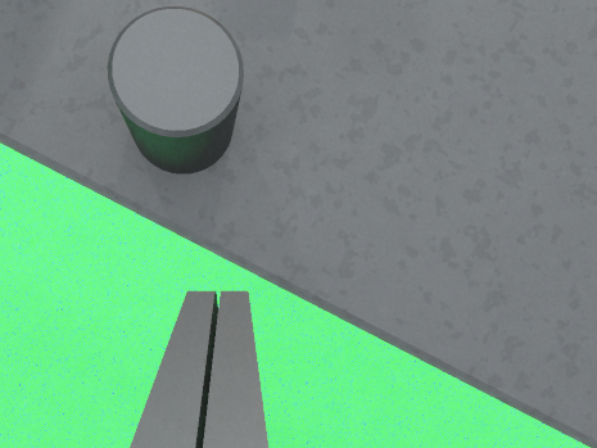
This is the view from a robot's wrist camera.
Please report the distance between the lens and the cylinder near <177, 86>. 15.4 cm
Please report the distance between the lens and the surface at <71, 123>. 20.3 cm
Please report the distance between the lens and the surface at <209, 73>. 15.5 cm
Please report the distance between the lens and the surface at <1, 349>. 91.3 cm
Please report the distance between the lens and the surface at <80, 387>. 92.8 cm
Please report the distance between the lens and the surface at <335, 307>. 21.4 cm
